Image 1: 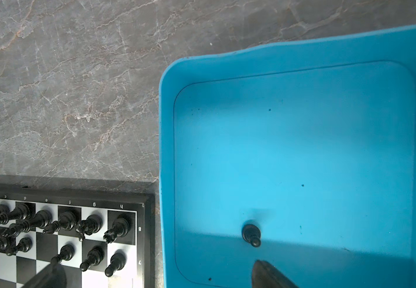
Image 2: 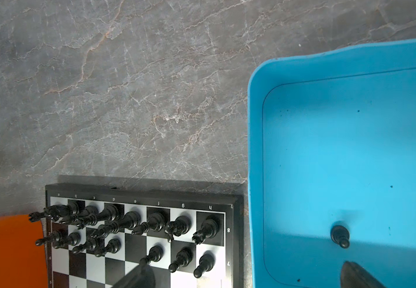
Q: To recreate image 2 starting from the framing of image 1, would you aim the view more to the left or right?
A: Left.
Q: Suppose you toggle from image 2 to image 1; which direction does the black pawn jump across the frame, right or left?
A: Left.
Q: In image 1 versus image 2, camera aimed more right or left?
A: Right.
